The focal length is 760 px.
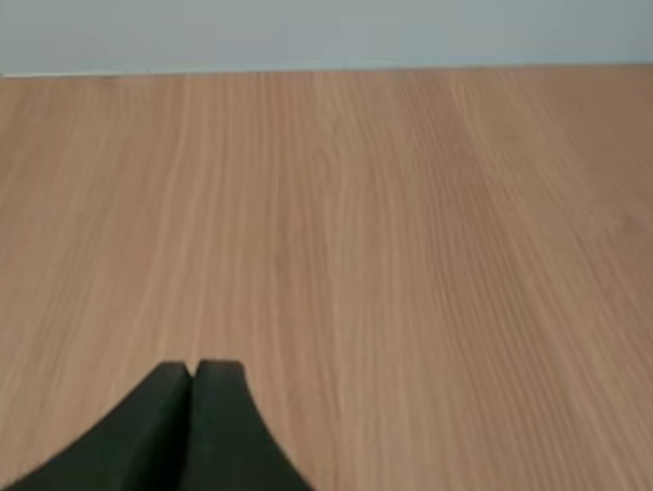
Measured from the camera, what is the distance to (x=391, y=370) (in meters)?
0.290

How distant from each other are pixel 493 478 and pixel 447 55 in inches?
11.27

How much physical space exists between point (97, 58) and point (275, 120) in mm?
130

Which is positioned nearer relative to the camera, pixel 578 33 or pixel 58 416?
pixel 58 416

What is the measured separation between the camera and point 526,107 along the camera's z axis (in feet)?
1.431

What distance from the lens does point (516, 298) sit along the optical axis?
1.046 ft

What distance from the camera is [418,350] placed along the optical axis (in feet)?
0.974

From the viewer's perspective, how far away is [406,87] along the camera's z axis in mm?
452

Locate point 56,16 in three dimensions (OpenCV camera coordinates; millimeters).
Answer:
(-165, -140, 441)

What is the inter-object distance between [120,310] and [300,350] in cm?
7.8

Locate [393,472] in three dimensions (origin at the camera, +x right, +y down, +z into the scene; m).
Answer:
(0.022, 0.075, 0.257)

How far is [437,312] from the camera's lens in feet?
1.025

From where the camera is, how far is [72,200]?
0.367 metres

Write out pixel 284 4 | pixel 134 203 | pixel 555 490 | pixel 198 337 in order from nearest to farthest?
1. pixel 555 490
2. pixel 198 337
3. pixel 134 203
4. pixel 284 4

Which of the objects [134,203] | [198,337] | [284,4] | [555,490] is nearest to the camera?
[555,490]

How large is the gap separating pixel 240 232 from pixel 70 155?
0.116 meters

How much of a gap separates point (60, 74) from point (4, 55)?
3.7cm

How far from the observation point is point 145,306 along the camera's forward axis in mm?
313

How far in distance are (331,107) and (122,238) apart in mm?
153

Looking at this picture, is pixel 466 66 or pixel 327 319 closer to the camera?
pixel 327 319

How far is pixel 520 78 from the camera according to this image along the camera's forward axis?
45.9 cm

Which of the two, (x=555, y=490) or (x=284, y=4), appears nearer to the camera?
(x=555, y=490)

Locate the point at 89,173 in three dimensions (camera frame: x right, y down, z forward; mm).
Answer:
(-123, -38, 384)
